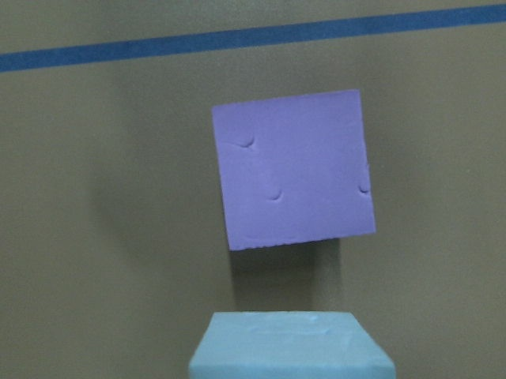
Question: Starting a slow upward pan at the bottom of the picture, which would a viewer see before the other: the blue block seen at (248, 345) or the purple block seen at (294, 167)?
1. the purple block
2. the blue block
Answer: 2. the blue block

Question: Treating the image as a 2D array with row 0 at the bottom, is the blue block seen at (248, 345) in a higher-numbered row than the purple block seen at (294, 167)?
1. no
2. yes
Answer: 1. no

